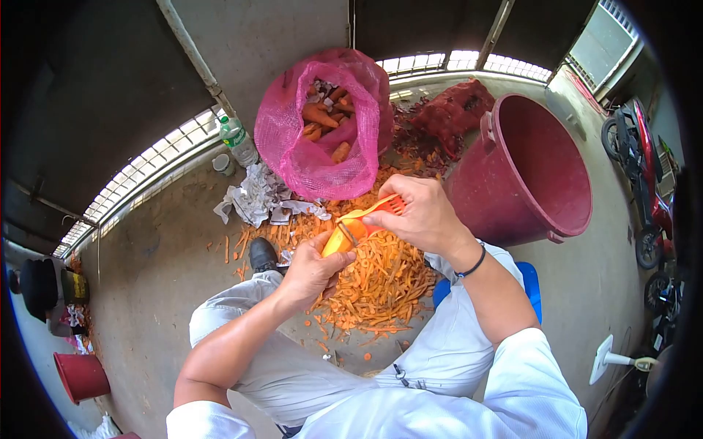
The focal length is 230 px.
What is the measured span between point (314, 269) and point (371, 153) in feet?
1.294

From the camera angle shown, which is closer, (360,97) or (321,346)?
(360,97)

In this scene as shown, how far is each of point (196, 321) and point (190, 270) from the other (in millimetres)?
681

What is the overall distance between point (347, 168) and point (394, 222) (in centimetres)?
37.8

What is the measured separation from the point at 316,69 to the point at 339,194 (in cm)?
33.7

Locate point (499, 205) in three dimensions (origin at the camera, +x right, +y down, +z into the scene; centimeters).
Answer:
(39.6, -4.6, 49.1)

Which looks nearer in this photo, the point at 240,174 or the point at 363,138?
the point at 363,138

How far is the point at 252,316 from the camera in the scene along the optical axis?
274 mm

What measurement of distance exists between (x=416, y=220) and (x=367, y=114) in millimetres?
411

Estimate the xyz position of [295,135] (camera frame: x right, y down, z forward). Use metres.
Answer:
(-0.130, -0.213, 0.511)

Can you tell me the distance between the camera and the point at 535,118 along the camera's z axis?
465 millimetres

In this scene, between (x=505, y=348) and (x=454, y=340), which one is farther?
(x=454, y=340)

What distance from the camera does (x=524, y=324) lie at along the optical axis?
0.253 metres

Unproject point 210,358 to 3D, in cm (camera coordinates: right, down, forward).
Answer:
(-20.1, 19.8, 23.7)

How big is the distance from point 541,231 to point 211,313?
782 mm

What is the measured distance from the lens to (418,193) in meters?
0.249

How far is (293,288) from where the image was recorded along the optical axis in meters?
0.288

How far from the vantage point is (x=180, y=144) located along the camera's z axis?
38.74 inches

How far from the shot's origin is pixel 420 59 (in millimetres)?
955

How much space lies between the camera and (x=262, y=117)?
506 millimetres

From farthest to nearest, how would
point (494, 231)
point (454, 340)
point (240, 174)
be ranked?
point (240, 174)
point (494, 231)
point (454, 340)

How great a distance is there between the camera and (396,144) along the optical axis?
0.988 m

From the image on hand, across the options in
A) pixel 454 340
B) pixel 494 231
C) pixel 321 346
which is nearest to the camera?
pixel 454 340
